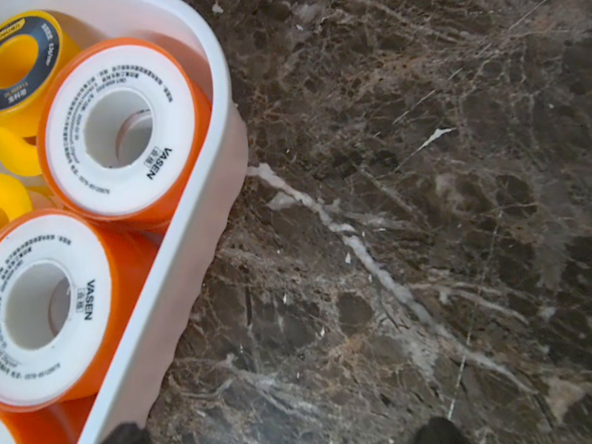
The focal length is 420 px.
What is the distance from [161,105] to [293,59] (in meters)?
0.080

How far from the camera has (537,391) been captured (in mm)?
174

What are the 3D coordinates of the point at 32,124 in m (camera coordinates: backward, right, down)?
(-0.196, -0.127, -0.044)

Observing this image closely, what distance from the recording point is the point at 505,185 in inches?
7.41

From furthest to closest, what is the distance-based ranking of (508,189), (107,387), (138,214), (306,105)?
(306,105) → (508,189) → (138,214) → (107,387)

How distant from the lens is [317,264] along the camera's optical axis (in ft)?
0.648

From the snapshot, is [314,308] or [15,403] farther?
[314,308]

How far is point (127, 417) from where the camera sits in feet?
0.525

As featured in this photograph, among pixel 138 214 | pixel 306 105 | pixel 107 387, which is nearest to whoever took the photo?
pixel 107 387

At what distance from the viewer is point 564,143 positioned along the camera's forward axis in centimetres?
18.7

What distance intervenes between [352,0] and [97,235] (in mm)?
164

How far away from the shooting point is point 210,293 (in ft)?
0.673

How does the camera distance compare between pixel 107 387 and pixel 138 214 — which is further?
pixel 138 214

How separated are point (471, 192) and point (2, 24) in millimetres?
238

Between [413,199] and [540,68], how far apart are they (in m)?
0.080

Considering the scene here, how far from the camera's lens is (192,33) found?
155 mm

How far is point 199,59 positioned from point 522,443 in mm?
190

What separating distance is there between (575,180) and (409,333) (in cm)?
9.3

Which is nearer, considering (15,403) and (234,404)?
(15,403)

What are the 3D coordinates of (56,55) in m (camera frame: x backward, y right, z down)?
(-0.189, -0.112, -0.073)

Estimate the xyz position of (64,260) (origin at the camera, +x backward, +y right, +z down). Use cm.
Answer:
(-16.5, -9.2, 1.4)

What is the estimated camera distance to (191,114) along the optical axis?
164 millimetres

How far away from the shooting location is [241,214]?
209mm
